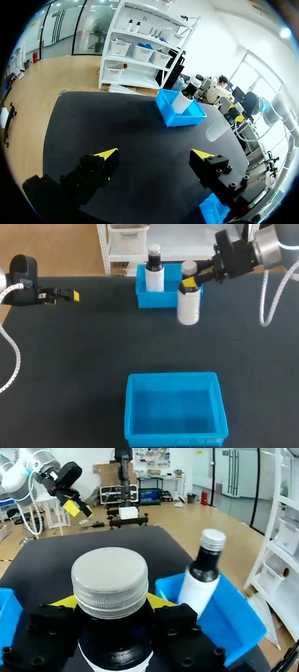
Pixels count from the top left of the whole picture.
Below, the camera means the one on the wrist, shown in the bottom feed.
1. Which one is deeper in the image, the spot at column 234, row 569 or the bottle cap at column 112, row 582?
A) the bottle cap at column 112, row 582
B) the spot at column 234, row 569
B
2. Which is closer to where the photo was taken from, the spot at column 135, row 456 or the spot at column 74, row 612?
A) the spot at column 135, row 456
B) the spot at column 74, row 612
B
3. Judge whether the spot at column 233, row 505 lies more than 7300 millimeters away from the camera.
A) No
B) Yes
A
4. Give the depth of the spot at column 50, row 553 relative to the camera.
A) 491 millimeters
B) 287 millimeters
A
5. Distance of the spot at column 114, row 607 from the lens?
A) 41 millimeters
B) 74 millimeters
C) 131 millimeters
B
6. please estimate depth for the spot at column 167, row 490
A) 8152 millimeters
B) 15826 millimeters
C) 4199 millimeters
C
